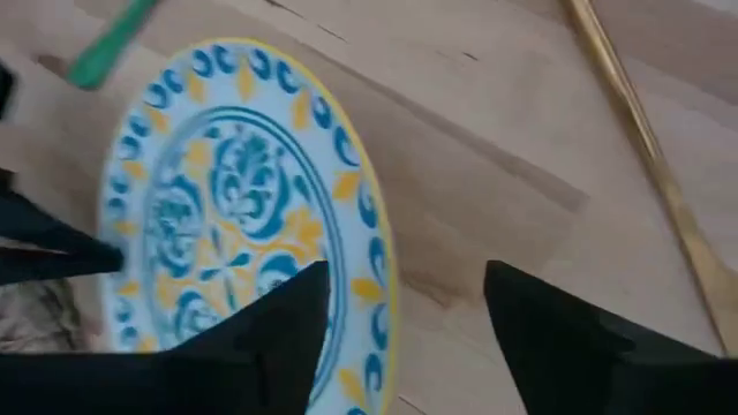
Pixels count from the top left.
> Should the end effector go left or right so it's aligned with the thin wooden stick near x=716, y=277?
Right.
> Point the gripper at the thin wooden stick near x=716, y=277: going by the camera picture, up or down?
Down.
